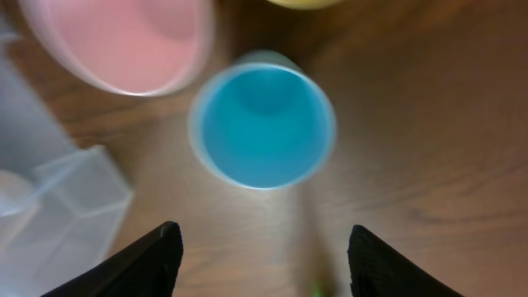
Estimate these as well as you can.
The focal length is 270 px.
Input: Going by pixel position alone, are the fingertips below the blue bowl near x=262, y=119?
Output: yes
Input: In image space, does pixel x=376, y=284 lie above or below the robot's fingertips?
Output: below
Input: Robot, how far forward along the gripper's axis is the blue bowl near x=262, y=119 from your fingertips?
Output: 13.0 cm
